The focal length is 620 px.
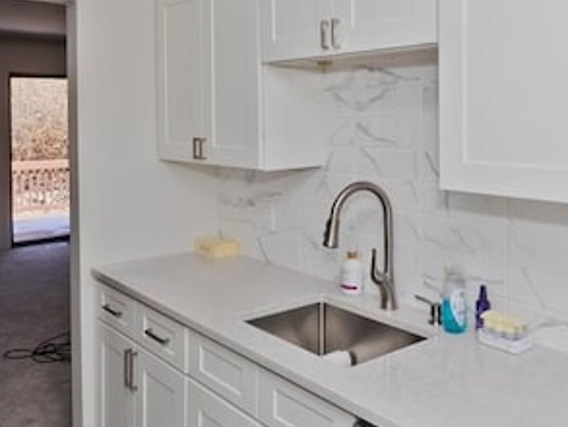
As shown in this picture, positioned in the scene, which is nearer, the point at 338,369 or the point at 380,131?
the point at 338,369

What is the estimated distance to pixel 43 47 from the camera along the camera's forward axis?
729 cm

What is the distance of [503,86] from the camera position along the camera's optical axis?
4.69ft

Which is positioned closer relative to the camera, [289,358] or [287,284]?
[289,358]

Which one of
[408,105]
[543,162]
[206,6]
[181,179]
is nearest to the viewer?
[543,162]

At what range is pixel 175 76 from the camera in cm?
264

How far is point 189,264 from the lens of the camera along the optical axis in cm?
273

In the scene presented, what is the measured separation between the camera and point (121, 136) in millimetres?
2751

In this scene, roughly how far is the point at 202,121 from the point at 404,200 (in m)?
0.92

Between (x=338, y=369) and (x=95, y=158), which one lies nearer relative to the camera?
(x=338, y=369)

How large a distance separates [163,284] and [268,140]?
0.70m

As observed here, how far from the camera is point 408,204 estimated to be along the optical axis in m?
2.06

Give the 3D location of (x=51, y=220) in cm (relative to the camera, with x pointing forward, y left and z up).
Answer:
(830, 310, -6)

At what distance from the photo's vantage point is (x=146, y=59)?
2787 millimetres

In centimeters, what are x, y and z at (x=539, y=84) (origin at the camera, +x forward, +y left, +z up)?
(136, -57, 29)

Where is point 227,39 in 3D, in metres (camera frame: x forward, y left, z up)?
(2.29, 0.21, 0.66)

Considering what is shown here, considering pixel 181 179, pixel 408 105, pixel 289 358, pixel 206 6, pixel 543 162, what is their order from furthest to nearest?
pixel 181 179, pixel 206 6, pixel 408 105, pixel 289 358, pixel 543 162

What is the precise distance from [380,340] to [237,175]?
116cm

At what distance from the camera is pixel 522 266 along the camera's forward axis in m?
1.75

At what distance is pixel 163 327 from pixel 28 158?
20.2 ft

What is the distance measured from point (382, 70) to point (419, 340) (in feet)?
2.93

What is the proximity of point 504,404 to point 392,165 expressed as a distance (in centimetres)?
91

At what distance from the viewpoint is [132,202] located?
2.82 meters
